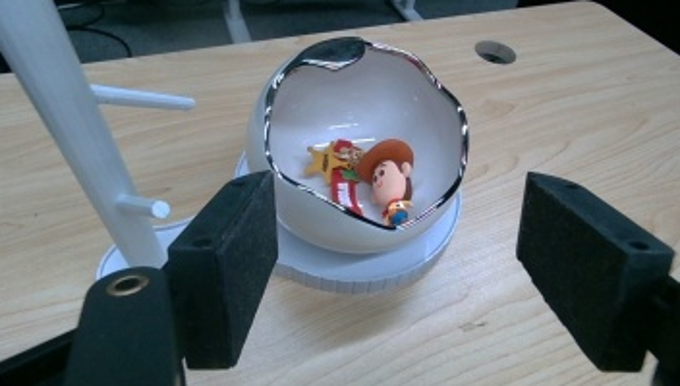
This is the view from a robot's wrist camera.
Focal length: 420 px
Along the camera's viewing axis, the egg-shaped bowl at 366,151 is 0.303 metres out.
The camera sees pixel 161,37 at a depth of 1.548 metres.
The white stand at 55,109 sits 0.158 metres from the camera.
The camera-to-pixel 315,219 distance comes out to 0.219 metres.
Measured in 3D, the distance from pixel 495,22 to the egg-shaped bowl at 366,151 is 0.343 metres.
